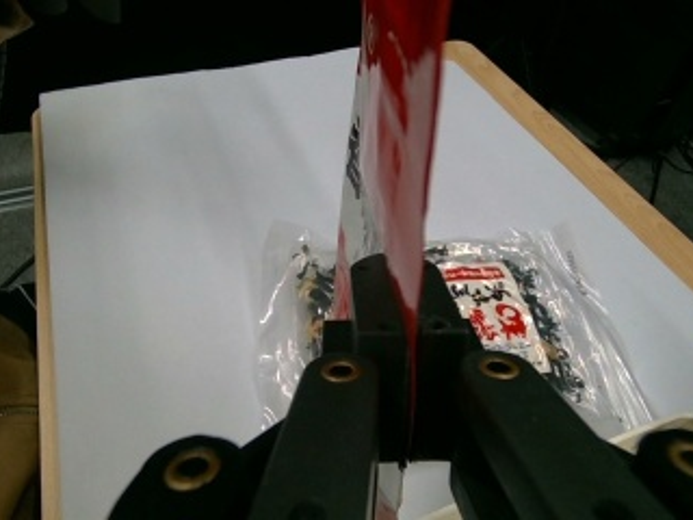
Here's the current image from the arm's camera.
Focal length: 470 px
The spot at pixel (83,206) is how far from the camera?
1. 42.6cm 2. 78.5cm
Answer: 1.
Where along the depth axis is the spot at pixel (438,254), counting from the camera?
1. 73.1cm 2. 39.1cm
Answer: 2.
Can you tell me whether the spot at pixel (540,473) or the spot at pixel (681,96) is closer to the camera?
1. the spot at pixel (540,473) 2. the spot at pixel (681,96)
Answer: 1.
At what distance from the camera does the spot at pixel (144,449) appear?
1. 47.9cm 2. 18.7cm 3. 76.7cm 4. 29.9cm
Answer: 4.
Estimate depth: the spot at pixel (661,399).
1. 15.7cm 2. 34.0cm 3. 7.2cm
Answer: 2.
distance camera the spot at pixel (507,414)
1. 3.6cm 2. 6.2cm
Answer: 2.
